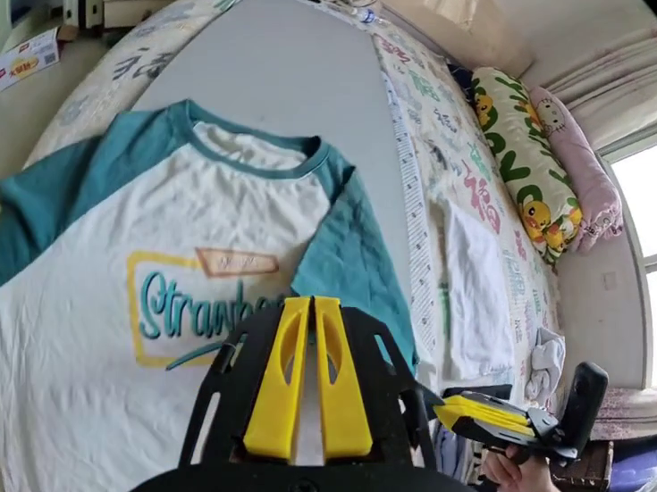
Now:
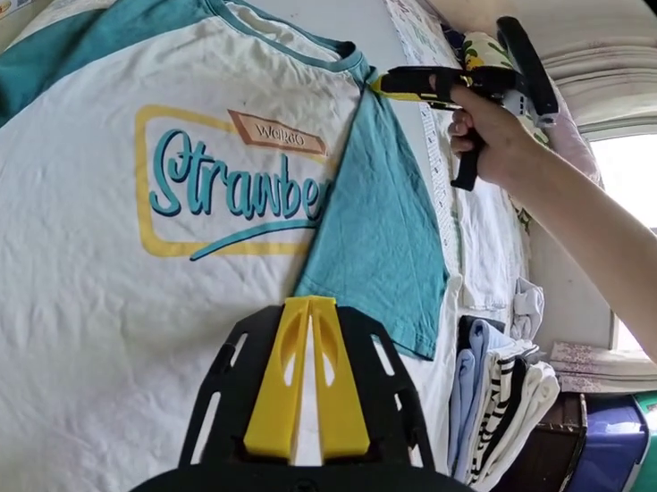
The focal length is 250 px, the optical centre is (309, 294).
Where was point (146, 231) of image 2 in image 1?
[138, 350]
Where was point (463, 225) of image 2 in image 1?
[453, 295]
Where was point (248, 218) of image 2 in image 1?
[208, 336]
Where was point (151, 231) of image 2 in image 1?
[141, 350]
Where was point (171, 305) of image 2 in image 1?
[155, 397]
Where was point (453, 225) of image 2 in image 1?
[441, 298]
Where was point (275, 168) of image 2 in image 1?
[231, 294]
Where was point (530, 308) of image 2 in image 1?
[548, 362]
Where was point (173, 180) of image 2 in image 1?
[154, 312]
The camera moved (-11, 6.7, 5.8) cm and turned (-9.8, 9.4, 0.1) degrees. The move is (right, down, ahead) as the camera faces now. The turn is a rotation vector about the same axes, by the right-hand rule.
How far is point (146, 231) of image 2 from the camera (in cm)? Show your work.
Same point in image 1: (138, 350)
Lens distortion: too large to triangulate
Depth by eye ≈ 15.0 cm
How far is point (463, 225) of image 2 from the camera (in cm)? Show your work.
Same point in image 1: (453, 295)
Lens distortion: too large to triangulate
Depth by eye ≈ 48.4 cm
